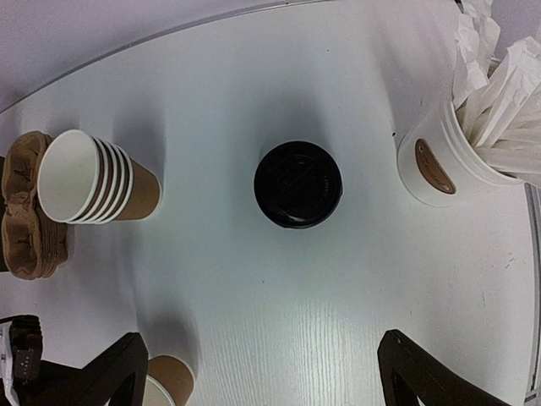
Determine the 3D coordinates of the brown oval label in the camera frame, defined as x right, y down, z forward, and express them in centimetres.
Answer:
[15.0, -2.7, 22.8]
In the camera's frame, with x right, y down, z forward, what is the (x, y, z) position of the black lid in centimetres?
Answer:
[3.3, -2.1, 28.6]
